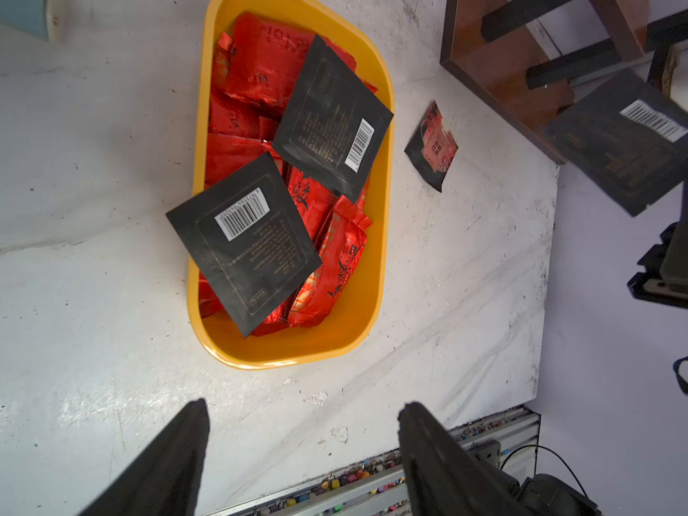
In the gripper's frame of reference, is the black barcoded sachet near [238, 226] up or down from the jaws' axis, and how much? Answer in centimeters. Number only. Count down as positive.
-2.1
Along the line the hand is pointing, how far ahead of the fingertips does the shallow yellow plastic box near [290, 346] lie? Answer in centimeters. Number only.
11.0
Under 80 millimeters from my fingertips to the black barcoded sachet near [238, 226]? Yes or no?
No.
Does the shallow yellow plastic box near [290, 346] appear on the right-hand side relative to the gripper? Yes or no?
No.
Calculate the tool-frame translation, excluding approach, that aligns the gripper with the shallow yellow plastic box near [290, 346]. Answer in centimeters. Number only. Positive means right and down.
[-1.4, 7.5]
